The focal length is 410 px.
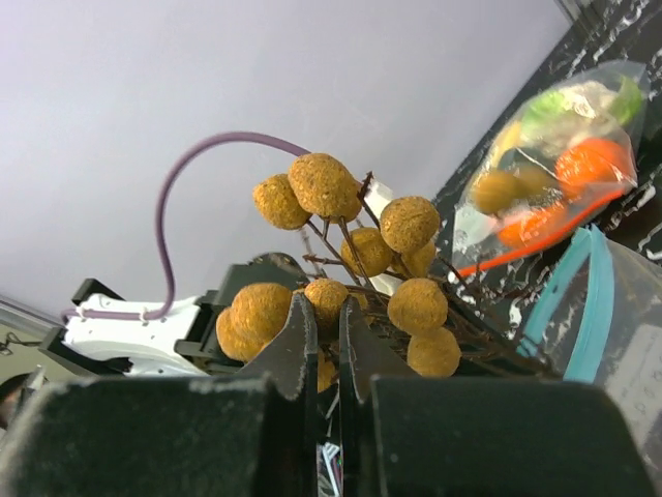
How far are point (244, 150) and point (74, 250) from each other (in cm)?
33.2

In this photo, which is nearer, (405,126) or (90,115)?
(90,115)

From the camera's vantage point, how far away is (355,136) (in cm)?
72.1

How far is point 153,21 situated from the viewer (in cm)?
58.9

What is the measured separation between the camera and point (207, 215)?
709 millimetres

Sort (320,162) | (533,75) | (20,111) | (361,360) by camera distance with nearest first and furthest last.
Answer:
(361,360) < (320,162) < (20,111) < (533,75)

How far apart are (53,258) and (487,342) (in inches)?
27.59

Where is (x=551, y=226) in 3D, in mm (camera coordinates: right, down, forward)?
(232, -29, 430)

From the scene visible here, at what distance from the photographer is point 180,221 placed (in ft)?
2.30

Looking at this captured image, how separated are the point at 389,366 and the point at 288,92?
659 mm

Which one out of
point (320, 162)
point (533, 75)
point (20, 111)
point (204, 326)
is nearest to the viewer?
point (320, 162)

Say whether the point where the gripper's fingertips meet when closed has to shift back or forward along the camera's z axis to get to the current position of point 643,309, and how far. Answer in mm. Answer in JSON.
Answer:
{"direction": "forward", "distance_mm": 225}

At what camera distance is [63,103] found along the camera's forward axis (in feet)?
1.97

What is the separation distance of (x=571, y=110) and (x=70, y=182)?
2.350 feet

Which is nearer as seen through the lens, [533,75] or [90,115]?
[90,115]

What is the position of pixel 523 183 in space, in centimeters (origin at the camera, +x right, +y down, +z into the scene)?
(21.5, -7.9, 45.9)

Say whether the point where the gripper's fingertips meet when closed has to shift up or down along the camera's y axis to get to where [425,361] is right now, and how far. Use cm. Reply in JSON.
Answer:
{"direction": "down", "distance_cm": 2.4}

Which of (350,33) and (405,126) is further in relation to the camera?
(405,126)

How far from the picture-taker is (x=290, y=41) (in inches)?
25.30

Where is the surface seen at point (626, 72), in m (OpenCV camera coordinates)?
(0.330, -0.204, 0.454)

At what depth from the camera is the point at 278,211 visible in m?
0.17

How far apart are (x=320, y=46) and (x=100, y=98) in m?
0.35

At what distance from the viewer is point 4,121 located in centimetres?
59.1

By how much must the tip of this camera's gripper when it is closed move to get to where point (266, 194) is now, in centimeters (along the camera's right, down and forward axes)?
(-2.7, -4.4, 2.3)

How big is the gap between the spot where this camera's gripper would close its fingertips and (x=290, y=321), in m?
0.04

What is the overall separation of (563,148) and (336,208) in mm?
421

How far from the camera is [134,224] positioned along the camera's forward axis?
27.03 inches
